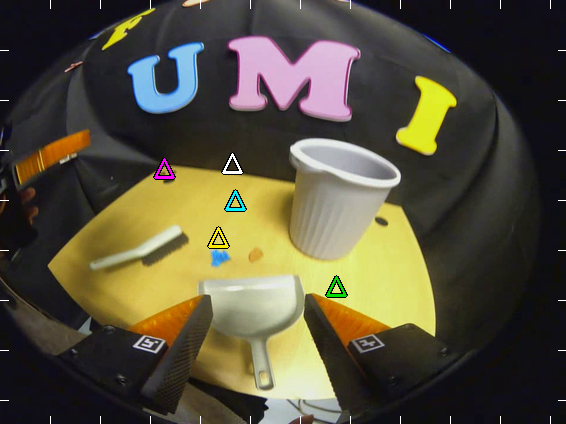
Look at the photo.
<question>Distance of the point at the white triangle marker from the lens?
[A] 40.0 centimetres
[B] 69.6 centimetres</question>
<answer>B</answer>
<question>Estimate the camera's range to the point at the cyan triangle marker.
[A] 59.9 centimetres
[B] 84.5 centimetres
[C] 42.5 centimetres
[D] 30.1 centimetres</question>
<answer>A</answer>
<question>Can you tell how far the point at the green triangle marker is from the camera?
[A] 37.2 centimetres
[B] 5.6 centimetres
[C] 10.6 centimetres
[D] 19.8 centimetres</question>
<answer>A</answer>
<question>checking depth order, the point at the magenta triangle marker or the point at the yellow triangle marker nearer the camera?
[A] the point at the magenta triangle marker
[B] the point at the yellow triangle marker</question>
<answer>B</answer>
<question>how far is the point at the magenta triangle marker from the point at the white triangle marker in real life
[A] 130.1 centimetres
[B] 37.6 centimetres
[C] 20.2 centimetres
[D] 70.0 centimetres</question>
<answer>B</answer>
